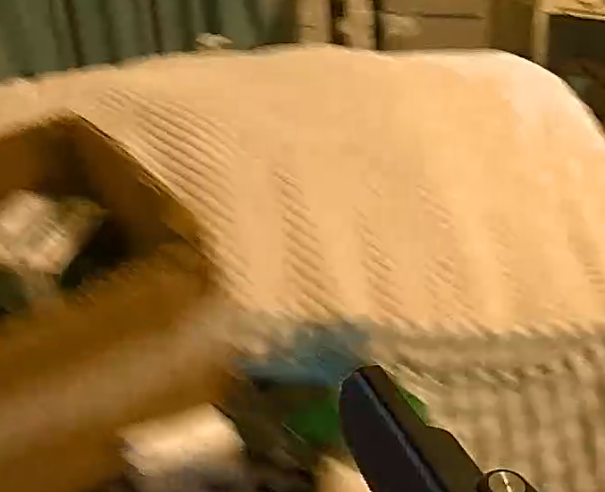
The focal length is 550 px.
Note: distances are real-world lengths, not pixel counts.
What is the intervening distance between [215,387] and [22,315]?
0.504 feet

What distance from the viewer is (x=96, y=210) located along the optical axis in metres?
0.361

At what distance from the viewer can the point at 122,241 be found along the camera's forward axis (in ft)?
1.131

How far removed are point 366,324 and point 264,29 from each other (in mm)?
2068

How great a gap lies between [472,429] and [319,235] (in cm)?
20.3

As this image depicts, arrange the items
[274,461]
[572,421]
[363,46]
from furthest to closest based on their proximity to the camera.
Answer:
[363,46] → [572,421] → [274,461]

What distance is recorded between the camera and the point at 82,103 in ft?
1.945

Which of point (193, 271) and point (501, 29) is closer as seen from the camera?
point (193, 271)

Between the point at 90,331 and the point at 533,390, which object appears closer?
the point at 90,331

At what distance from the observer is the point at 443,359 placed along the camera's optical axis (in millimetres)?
370

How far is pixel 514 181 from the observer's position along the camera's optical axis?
52.9 centimetres

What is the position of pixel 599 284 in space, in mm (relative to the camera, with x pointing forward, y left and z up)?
(416, -254, -35)

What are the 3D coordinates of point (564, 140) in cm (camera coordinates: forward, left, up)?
(59.9, -32.0, 11.4)

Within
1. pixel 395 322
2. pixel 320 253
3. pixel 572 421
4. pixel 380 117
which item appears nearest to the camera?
pixel 572 421

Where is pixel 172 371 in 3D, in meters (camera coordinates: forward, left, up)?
(0.256, 0.060, -0.061)

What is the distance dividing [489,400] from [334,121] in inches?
12.72

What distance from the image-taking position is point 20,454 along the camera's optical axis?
216mm

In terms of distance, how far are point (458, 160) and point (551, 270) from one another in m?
0.154

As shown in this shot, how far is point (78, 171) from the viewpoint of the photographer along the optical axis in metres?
0.389

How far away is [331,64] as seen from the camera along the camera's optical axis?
0.632m

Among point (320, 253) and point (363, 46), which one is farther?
point (363, 46)

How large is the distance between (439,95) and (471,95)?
46mm

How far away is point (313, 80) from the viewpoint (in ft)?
1.985
